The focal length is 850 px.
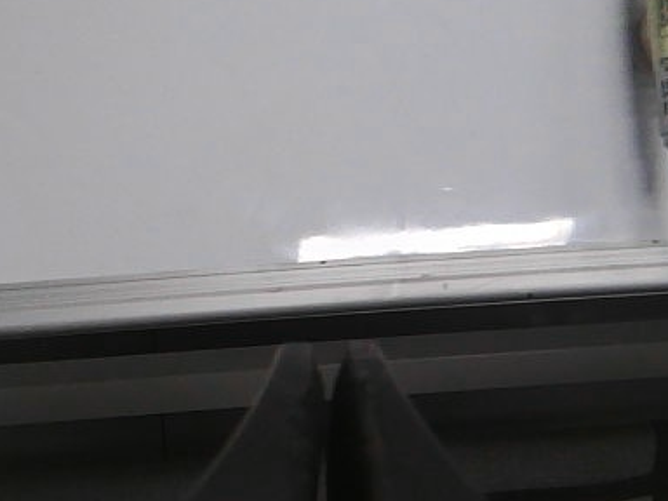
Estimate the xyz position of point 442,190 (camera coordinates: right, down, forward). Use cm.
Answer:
(4.4, -2.4, 34.7)

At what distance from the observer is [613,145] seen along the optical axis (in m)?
0.35

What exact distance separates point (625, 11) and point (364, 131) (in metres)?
0.12

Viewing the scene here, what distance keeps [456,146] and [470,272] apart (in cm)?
5.1

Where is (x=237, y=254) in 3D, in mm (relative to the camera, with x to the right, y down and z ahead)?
(-38, 2, 338)

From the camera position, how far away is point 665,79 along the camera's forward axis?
1.101ft

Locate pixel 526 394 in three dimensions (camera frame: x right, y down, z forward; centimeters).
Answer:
(8.8, 6.5, 40.5)

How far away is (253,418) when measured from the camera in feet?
0.30

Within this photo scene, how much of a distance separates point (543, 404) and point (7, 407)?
238 millimetres

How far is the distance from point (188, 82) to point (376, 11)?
8.3 cm

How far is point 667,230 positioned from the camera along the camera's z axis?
0.35 m

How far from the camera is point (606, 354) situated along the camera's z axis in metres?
0.38

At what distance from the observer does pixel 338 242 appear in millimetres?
342

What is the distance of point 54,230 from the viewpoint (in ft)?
1.09

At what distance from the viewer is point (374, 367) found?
0.351 feet

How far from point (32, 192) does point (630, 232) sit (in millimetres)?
239

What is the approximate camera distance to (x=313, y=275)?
1.112 feet

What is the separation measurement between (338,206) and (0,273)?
0.432 ft
